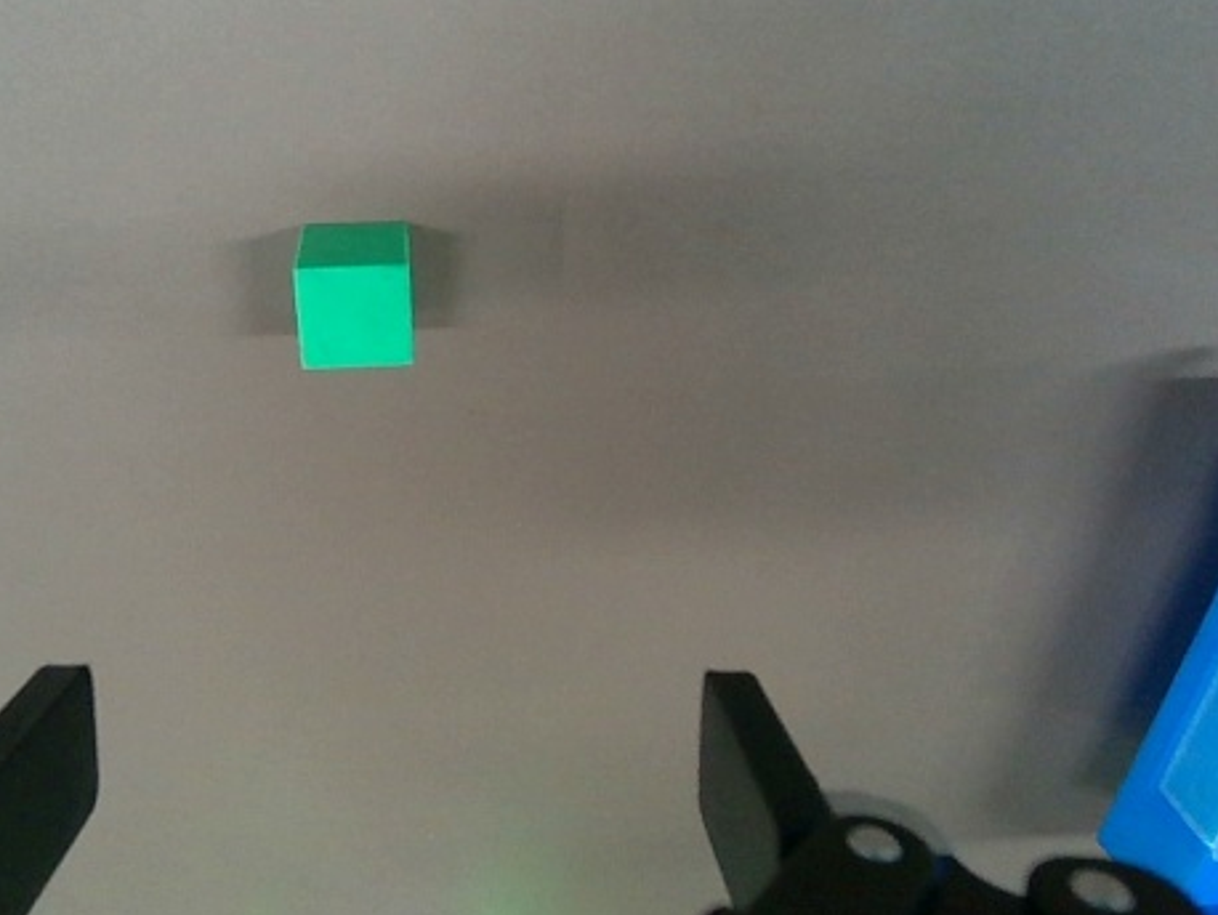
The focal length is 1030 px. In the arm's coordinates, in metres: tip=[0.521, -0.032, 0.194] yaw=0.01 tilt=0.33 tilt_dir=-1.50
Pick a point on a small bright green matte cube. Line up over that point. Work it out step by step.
Small bright green matte cube: pixel (355, 267)
Going straight down, the gripper lands at: (417, 339)
Error right in the picture ≈ -0.017 m
Error up in the picture ≈ 0.024 m
Picture right, in the arm's axes = (cos(yaw), sin(yaw)) = (cos(0.01), sin(0.01)) = (1.000, 0.010)
Picture up, in the arm's axes = (-sin(yaw), cos(yaw)) = (-0.010, 1.000)
Move = error right * picture right + error up * picture up = -0.017 * (1.000, 0.010) + 0.024 * (-0.010, 1.000) = (-0.017, 0.024) m
New position = tip + move = (0.521, -0.032) + (-0.017, 0.024) = (0.504, -0.008) m
Distance to move = sqrt((-0.017)^2 + 0.024^2) = 0.029 m
Lined up before the move (within 0.02 m)? 0.029 >= 0.02, so no
